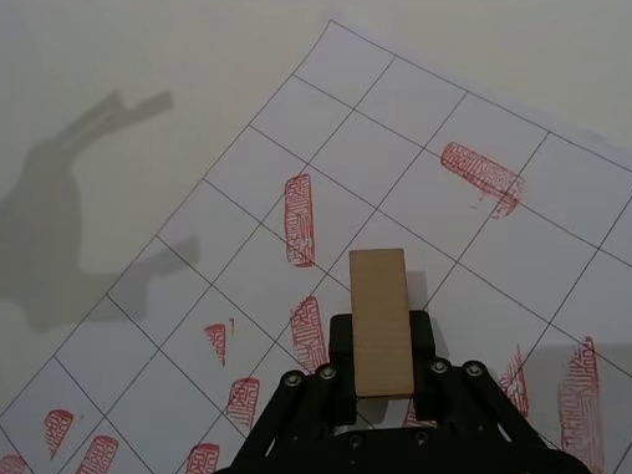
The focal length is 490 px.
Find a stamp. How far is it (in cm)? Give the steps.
Location: (300, 241)
Opposite edges: (296, 177), (301, 266)
Size in the image = sqrt((301 - 296)^2 + (266 - 177)^2) = 89 px
Actual size ≈ 3.9 cm
Distance from the camera = focal length * actual size / size in the image = 490 * 3.9 / 89 = 21.5 cm
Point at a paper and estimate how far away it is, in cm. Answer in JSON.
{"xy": [562, 270], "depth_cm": 17.6}
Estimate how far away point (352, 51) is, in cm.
22.7
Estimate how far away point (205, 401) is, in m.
0.19
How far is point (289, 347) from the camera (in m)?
0.19
